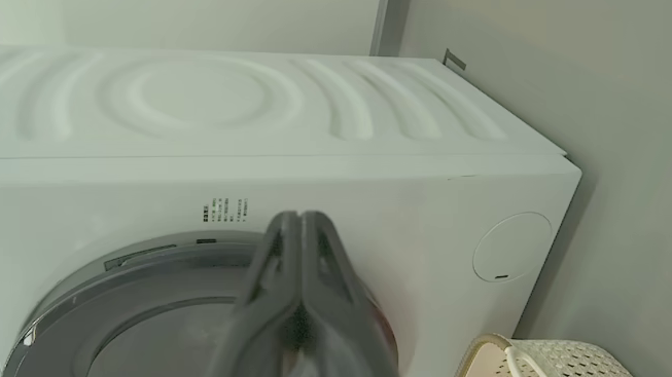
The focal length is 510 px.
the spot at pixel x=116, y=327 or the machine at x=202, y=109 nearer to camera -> The spot at pixel x=116, y=327
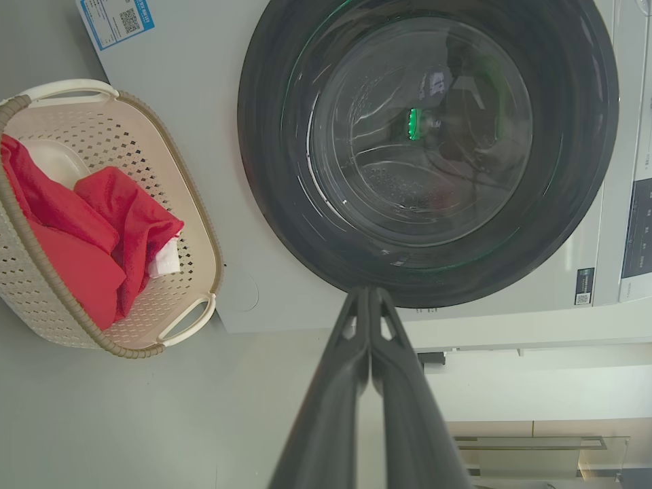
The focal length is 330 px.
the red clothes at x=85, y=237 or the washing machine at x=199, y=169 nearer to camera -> The red clothes
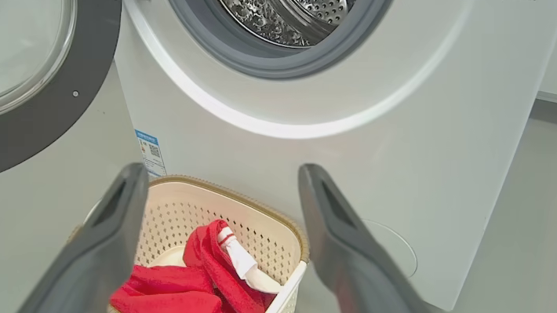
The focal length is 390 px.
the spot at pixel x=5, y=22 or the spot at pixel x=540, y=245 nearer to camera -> The spot at pixel x=5, y=22
